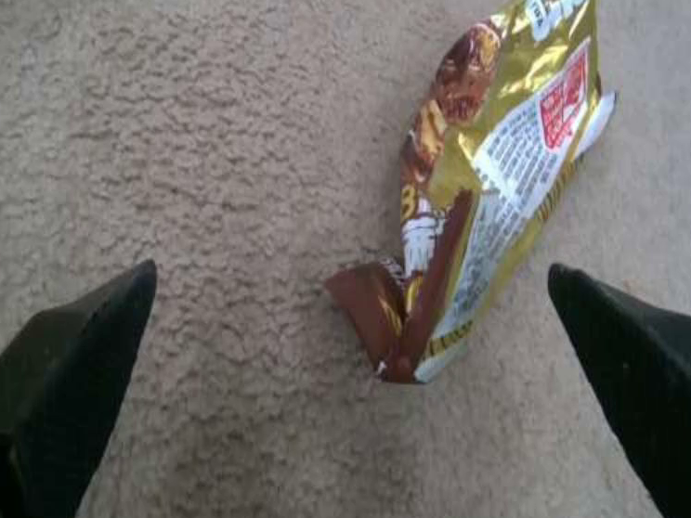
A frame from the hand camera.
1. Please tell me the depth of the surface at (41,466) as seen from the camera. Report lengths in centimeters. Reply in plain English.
The camera is separated from the surface at (41,466) by 6.9 centimetres.
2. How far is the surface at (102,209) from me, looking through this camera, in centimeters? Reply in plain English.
Along the camera's viewing axis, the surface at (102,209) is 13.7 centimetres out.
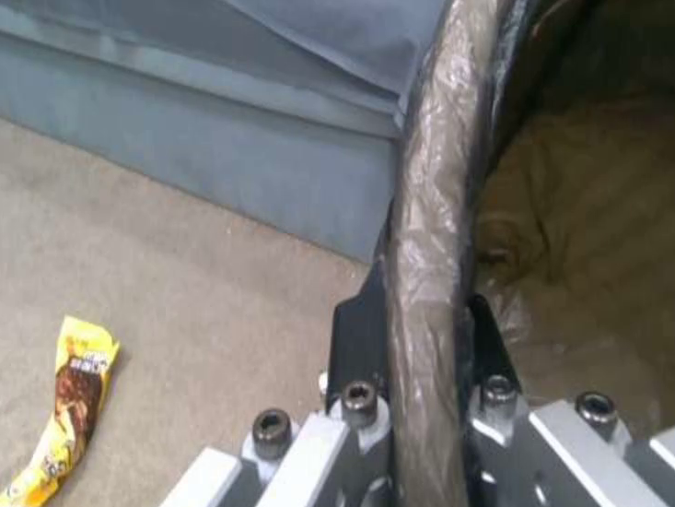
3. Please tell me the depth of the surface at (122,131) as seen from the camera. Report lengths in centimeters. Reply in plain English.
The camera is separated from the surface at (122,131) by 87.0 centimetres.
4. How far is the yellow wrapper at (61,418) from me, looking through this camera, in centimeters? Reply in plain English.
Along the camera's viewing axis, the yellow wrapper at (61,418) is 53.8 centimetres out.
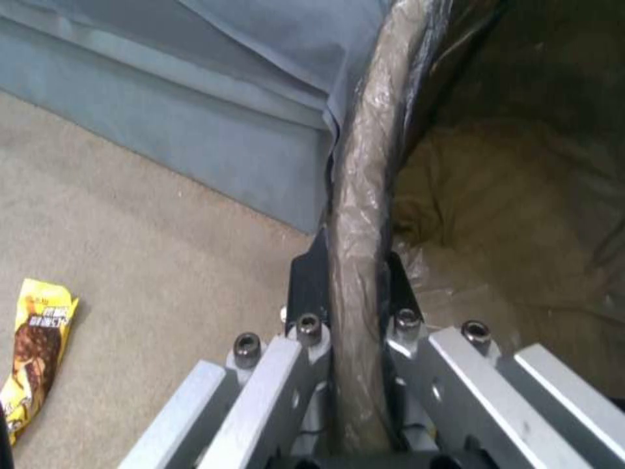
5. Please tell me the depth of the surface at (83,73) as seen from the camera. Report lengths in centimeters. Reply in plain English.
The camera is separated from the surface at (83,73) by 61.9 centimetres.
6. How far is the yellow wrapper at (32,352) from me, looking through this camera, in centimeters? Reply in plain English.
Along the camera's viewing axis, the yellow wrapper at (32,352) is 43.2 centimetres out.
